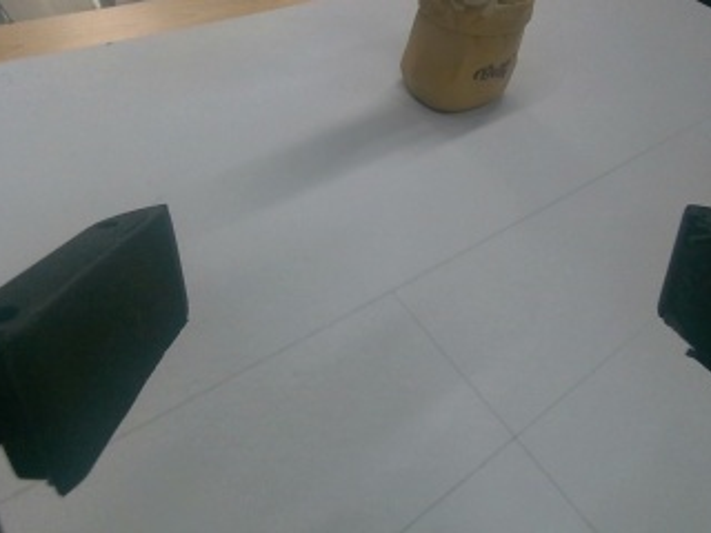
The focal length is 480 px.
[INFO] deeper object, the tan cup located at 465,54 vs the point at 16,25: The point at 16,25
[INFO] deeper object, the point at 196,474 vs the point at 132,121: The point at 132,121
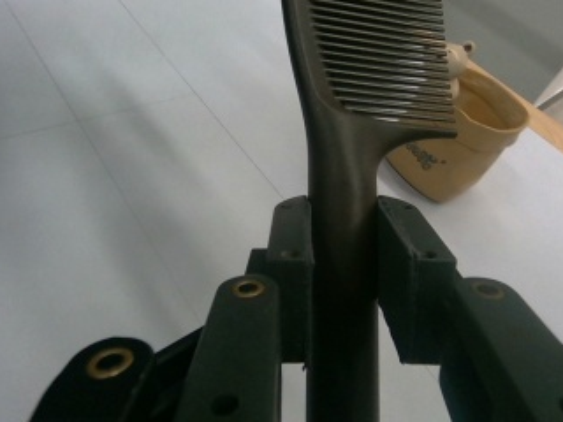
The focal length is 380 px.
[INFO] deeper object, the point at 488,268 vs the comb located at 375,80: The point at 488,268
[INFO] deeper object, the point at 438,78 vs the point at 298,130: The point at 298,130
